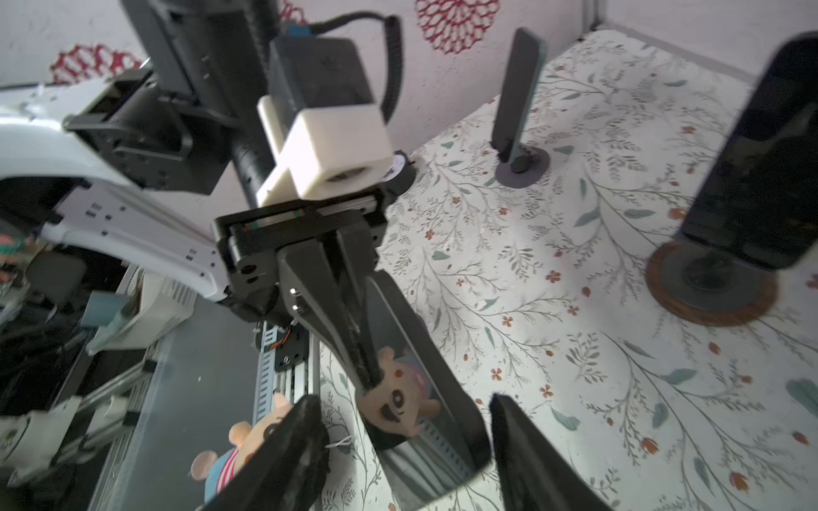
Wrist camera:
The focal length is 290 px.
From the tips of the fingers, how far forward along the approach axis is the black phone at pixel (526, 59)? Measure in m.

0.338 m along the approach axis.

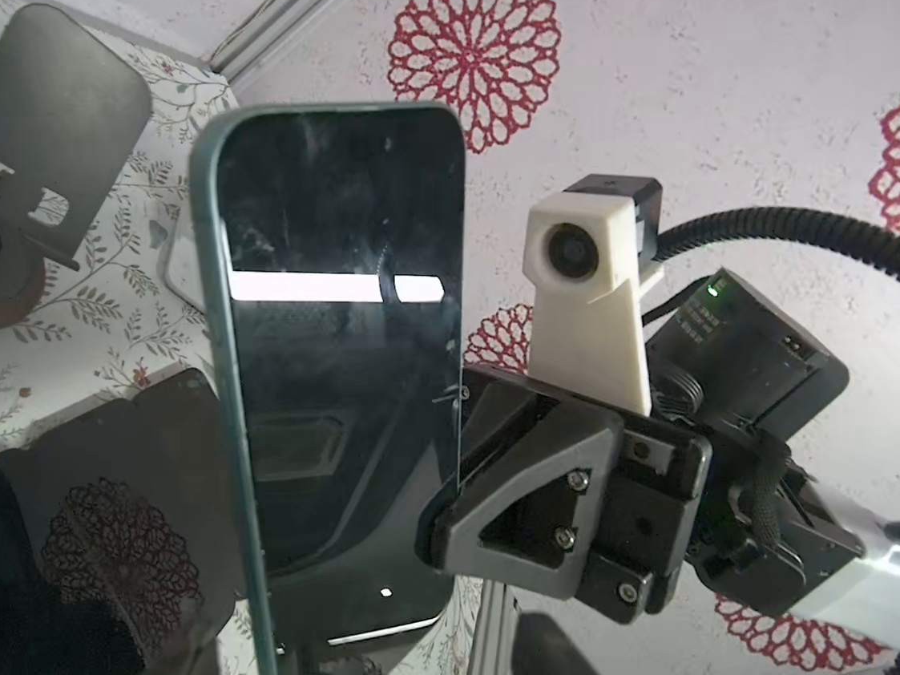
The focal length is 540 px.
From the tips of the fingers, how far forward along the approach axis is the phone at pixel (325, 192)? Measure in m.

0.046 m along the approach axis.

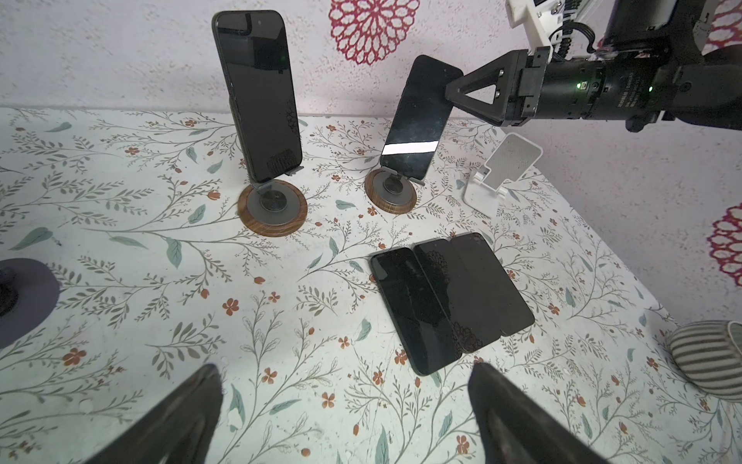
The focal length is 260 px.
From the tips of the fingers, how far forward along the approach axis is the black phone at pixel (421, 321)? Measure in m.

0.179 m along the approach axis.

